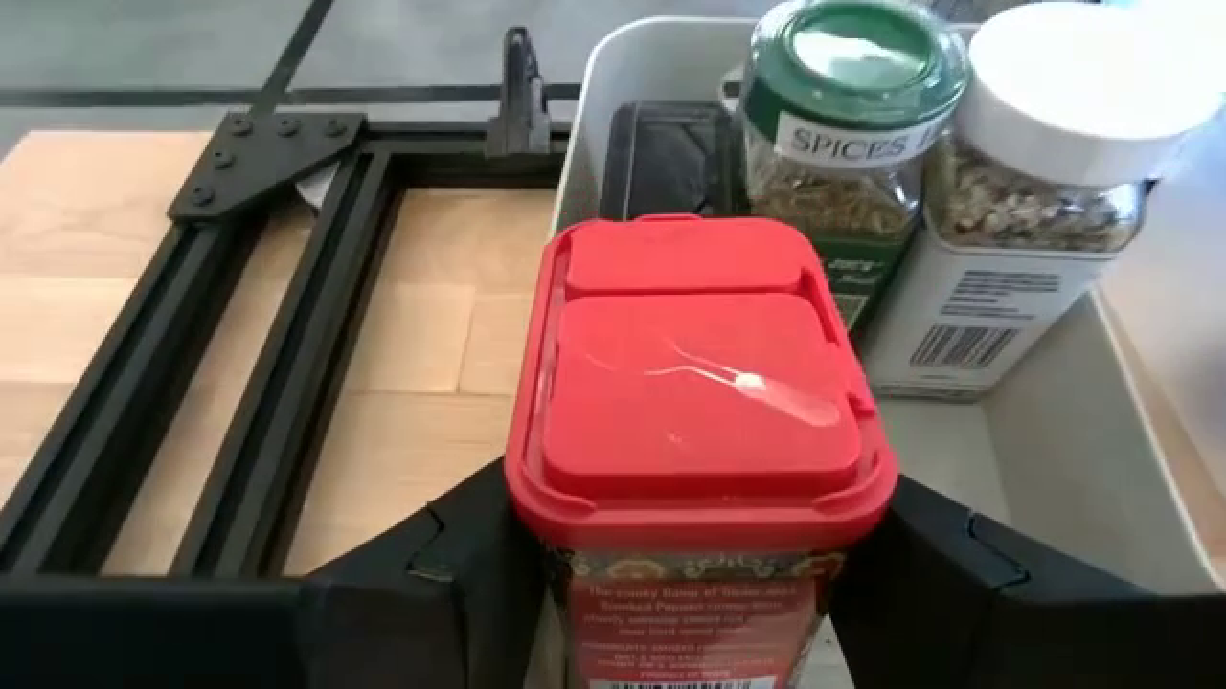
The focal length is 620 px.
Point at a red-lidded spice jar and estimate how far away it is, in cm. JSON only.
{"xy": [694, 410], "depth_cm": 7.5}
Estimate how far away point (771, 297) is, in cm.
8.7
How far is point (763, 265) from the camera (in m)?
0.093
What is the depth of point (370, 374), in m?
0.217
